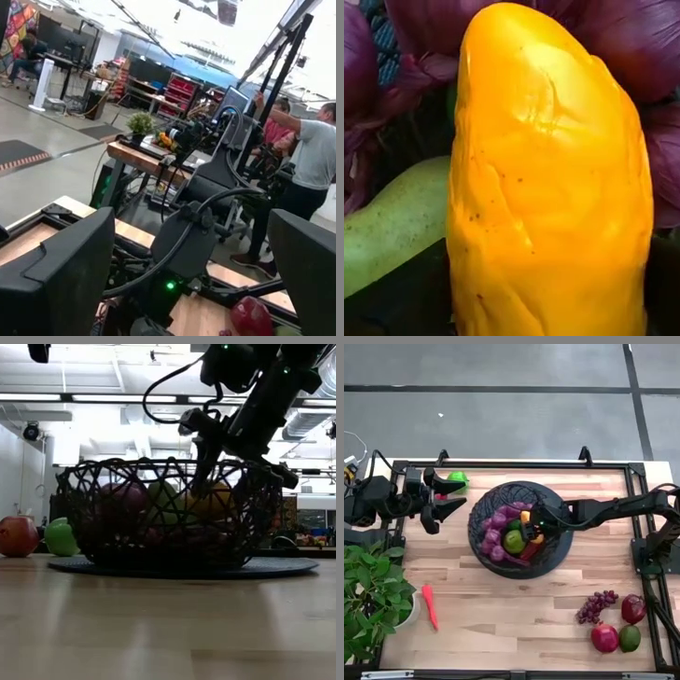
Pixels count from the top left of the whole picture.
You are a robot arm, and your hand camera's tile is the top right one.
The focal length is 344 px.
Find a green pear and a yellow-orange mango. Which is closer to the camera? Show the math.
Green pear: pixel (368, 244), depth ~ 11.4 cm
Yellow-orange mango: pixel (550, 191), depth ~ 7.7 cm
Comparison: 7.7 < 11.4
Closer to the camera: yellow-orange mango
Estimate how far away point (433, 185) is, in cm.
11.6
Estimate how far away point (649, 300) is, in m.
0.09
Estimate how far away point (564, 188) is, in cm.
7.7
